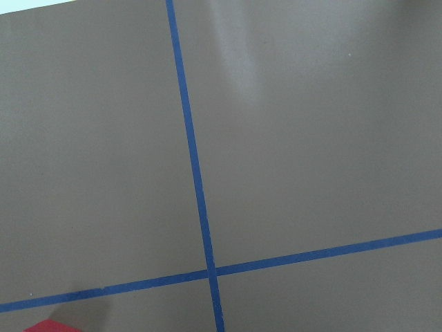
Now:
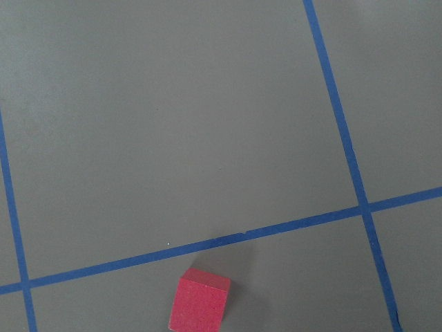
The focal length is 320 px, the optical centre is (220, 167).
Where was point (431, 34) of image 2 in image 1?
[281, 123]
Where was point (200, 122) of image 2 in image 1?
[76, 181]
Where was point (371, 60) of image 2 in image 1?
[229, 140]
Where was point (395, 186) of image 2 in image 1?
[240, 253]
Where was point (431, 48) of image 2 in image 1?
[280, 135]
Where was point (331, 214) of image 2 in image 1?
[182, 275]
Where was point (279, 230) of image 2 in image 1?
[134, 288]
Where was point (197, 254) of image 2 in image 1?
[57, 306]
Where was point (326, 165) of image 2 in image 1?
[182, 230]
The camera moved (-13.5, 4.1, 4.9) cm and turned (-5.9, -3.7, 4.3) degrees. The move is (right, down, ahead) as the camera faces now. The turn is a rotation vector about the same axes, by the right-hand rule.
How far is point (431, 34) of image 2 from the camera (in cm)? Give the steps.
Match in image 1: (281, 123)
Lens distortion: small
Without the rotation = (281, 123) rotated by (5.9, 3.7, -4.3) degrees = (299, 82)
Disparity in x = 299 − 431 = -132 px
Pixels from centre = 299 − 220 = 79 px
Depth = (focal length × move right − pixels from centre × move ahead) ÷ disparity = (320 × (-13.5) − 79 × 4.9) ÷ (-132) = (-4320 − 387.1) ÷ (-132) = -4707.1 ÷ (-132) = 35.7 cm
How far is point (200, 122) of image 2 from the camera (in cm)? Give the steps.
Match in image 1: (76, 181)
Lens distortion: small
Without the rotation = (76, 181) rotated by (5.9, 3.7, -4.3) degrees = (100, 158)
Disparity in x = 100 − 200 = -100 px
Pixels from centre = 100 − 220 = -120 px
Depth = (focal length × move right − pixels from centre × move ahead) ÷ disparity = (320 × (-13.5) − (-120) × 4.9) ÷ (-100) = (-4320 − (-588)) ÷ (-100) = -3732 ÷ (-100) = 37.3 cm
